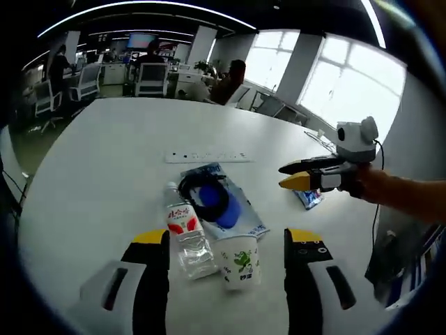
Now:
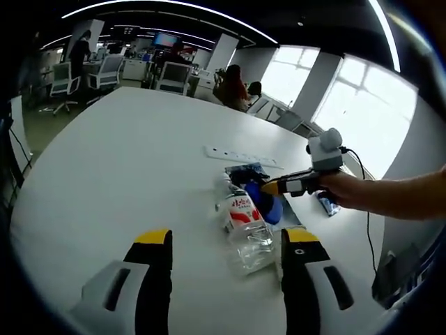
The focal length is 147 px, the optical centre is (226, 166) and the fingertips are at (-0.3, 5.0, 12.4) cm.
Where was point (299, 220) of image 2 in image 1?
[262, 220]
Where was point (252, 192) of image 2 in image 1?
[206, 196]
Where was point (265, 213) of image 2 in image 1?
[216, 217]
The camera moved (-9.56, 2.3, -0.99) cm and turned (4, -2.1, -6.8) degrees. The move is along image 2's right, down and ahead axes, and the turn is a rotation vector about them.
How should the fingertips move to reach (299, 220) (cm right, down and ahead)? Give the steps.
Match in image 1: (262, 220)
Lens distortion: too large to triangulate
Depth by eye ≈ 29.5 cm
Right of the camera ≈ 16.7 cm
Down from the camera ≈ 12.3 cm
Offset = (right, down, depth) − fingertips = (16.7, 12.3, 29.5) − (-0.3, 5.0, 12.4) = (17.0, 7.3, 17.1) cm
Would the fingertips close on that exact spot? no
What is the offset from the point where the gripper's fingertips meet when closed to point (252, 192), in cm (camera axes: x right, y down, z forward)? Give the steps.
Match in image 1: (206, 196)
Lens distortion: small
With the camera's turn undone = (206, 196) rotated by (-4, 2.1, 6.8) degrees = (207, 204)
Shift in x = 207 − 252 = -45 px
Pixels from centre = 207 − 226 = -19 px
Depth = (focal length × move right − pixels from centre × move ahead) / shift = (147 × (-9.56) − (-19) × (-0.99)) / (-45) = (-1405.32 − 18.81) / (-45) = -1424.13 / (-45) = 31.6 cm
Right of the camera ≈ 5.7 cm
Down from the camera ≈ 5.8 cm
Offset = (right, down, depth) − fingertips = (5.7, 5.8, 31.6) − (-0.3, 5.0, 12.4) = (6.0, 0.8, 19.2) cm
Would the fingertips close on that exact spot? no
